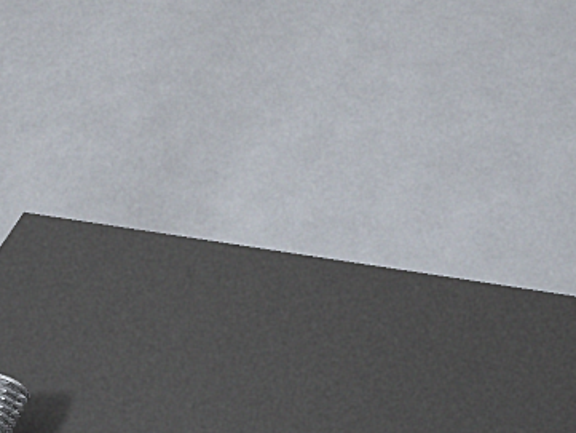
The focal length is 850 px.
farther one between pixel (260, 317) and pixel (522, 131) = Pixel (522, 131).
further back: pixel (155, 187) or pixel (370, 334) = Pixel (155, 187).
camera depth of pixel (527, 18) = 1491 mm.
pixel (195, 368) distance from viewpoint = 343 mm.
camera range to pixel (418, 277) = 356 mm.
